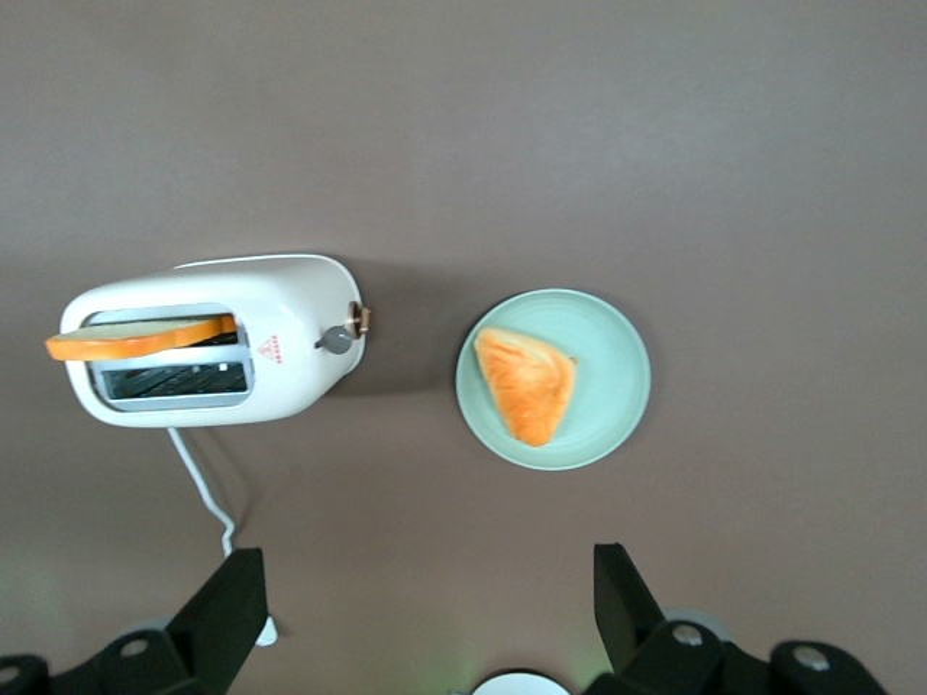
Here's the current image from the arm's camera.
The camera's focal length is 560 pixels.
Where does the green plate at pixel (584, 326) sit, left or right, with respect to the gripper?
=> right
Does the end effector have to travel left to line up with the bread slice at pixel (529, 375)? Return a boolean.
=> false
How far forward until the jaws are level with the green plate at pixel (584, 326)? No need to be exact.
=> about 43 cm
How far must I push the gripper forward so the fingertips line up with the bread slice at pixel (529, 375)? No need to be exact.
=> about 40 cm
